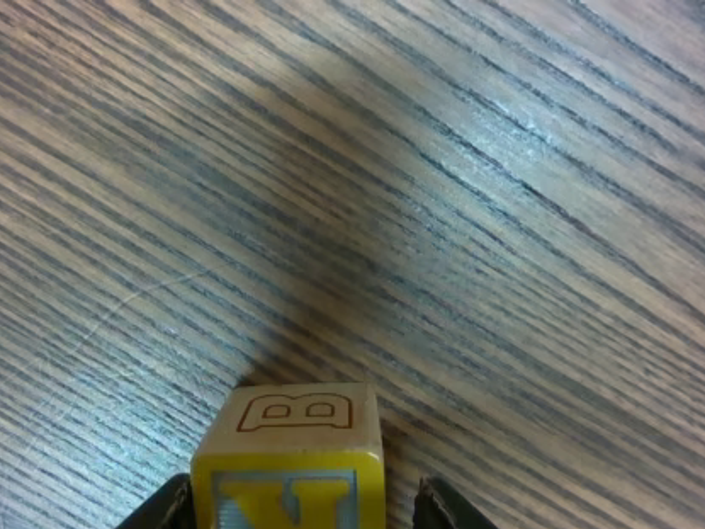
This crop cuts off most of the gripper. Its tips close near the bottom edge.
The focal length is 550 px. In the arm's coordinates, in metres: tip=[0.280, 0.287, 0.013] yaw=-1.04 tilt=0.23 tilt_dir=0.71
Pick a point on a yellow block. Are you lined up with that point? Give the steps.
Yellow block: at (287, 461)
Going straight down, the gripper lands at: (303, 506)
Offset right in the image ≈ -0.003 m
Offset up in the image ≈ 0.013 m
Image right, in the arm's axes = (cos(yaw), sin(yaw)) = (cos(-1.04), sin(-1.04)) = (0.506, -0.862)
Image up, in the arm's axes = (-sin(yaw), cos(yaw)) = (0.862, 0.506)
Move = offset right × image right + offset up × image up = -0.003 × (0.506, -0.862) + 0.013 × (0.862, 0.506) = (0.010, 0.009) m
Target = tip + move = (0.280, 0.287) + (0.010, 0.009) = (0.290, 0.296) m
Distance to move = √(0.010² + 0.009²) = 0.013 m
Lined up (within 0.02 m)? 0.013 < 0.02, so yes
